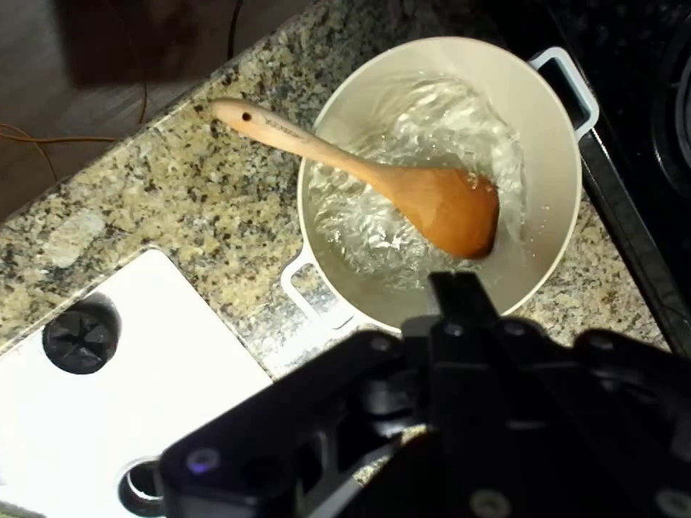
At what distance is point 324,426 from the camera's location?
10.4 cm

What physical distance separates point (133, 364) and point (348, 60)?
46.7 cm

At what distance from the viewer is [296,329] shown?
1.810ft

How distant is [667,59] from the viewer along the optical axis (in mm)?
498

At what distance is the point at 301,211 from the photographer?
1.359 ft

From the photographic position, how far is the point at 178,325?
2.267 ft

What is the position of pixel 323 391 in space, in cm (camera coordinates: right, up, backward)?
(-0.4, -2.6, -10.5)

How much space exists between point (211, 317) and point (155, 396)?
0.783 feet

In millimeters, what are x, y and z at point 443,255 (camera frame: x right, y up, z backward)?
(102, 4, -545)

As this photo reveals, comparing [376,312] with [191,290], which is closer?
[376,312]

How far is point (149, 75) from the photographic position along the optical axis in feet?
4.085

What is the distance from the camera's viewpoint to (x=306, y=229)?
421 mm

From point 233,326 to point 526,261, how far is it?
29.6 cm

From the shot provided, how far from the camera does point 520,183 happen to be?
53.0 centimetres

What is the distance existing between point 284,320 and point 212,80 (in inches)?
9.55

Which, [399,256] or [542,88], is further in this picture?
[399,256]
